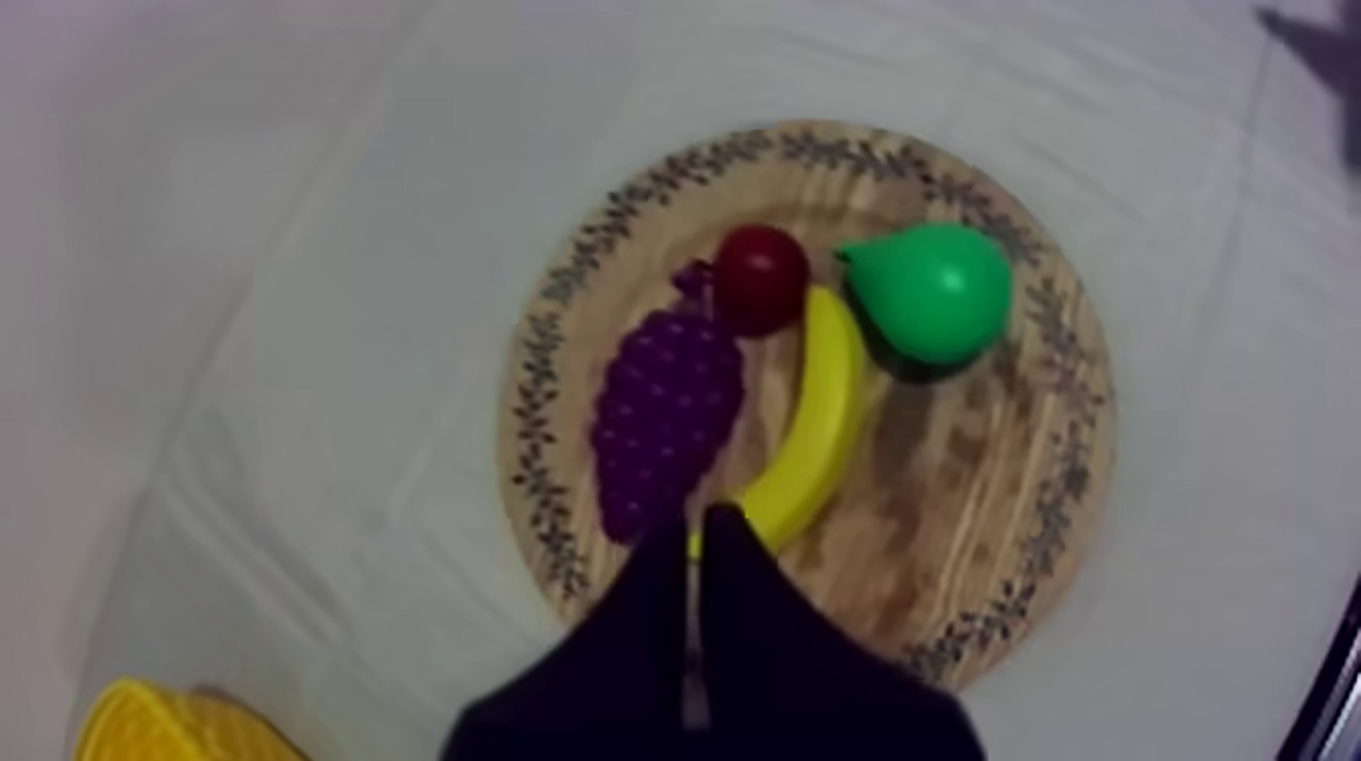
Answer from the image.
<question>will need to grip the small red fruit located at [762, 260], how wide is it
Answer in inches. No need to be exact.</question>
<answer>2 in</answer>
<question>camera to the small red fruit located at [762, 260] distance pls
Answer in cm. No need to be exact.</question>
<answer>38 cm</answer>
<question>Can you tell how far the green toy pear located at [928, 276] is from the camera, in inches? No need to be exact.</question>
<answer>14 in</answer>
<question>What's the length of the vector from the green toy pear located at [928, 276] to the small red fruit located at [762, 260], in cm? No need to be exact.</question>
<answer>8 cm</answer>
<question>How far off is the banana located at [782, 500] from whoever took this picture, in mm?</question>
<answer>364 mm</answer>
